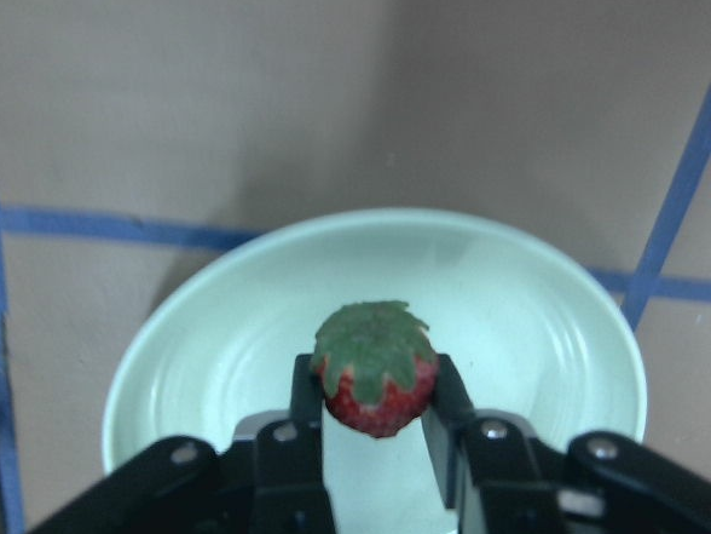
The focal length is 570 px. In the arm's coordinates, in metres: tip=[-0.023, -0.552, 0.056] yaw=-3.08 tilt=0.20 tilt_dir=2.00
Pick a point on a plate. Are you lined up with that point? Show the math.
Plate: pixel (539, 344)
Where the gripper would land: (374, 392)
Gap right in the picture ~ 0.068 m
Gap up in the picture ~ -0.018 m, ignoring height (the point only appears above the landing spot because of the viewpoint)
Picture right, in the arm's axes = (cos(yaw), sin(yaw)) = (cos(-3.08), sin(-3.08)) = (-0.998, -0.062)
Picture up, in the arm's axes = (-sin(yaw), cos(yaw)) = (0.062, -0.998)
Move = gap right * picture right + gap up * picture up = 0.068 * (-0.998, -0.062) + (-0.018) * (0.062, -0.998) = (-0.069, 0.014) m
New position = tip + move = (-0.023, -0.552) + (-0.069, 0.014) = (-0.092, -0.538) m
Distance to move = sqrt((-0.069)**2 + 0.014**2) = 0.070 m
Lined up (within 0.02 m)? 0.070 >= 0.02, so no
